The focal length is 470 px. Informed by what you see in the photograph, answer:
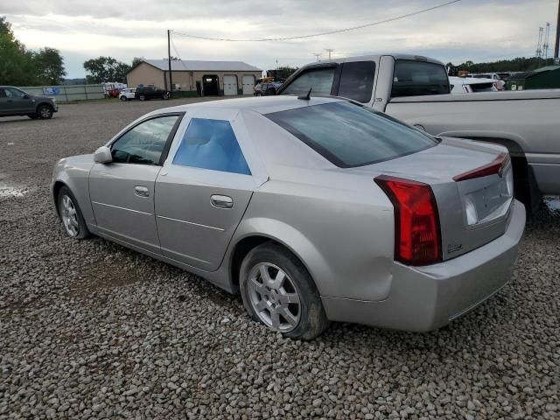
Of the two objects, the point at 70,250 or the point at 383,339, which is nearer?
the point at 383,339

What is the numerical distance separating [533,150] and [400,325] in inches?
107

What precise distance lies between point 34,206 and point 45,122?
1800 cm

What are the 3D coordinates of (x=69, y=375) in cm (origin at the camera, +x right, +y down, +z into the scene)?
(-125, 99, 282)

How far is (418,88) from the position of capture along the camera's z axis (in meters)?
6.29

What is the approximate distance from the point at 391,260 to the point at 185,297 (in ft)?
6.32

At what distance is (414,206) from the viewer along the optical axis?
7.77 feet

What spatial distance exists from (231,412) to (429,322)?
1.13 metres

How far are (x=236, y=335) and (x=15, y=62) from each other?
7078 centimetres

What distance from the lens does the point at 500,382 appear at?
2566 millimetres

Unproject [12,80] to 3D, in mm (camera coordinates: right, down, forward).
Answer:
(-34106, -16578, 60375)

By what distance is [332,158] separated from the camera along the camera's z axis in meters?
2.84

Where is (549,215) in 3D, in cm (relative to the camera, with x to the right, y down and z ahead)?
(312, 7, 549)

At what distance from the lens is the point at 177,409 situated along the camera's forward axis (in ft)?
8.21

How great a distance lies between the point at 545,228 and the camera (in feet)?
16.5

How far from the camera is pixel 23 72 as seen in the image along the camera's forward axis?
205 feet

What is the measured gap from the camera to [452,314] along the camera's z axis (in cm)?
250

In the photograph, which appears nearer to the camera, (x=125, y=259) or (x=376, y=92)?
(x=125, y=259)

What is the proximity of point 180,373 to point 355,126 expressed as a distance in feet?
6.63

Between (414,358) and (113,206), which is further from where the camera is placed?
(113,206)

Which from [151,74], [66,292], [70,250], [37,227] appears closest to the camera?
[66,292]

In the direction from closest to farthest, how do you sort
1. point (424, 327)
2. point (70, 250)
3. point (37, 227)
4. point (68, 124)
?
point (424, 327) < point (70, 250) < point (37, 227) < point (68, 124)

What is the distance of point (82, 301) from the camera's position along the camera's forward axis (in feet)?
12.4
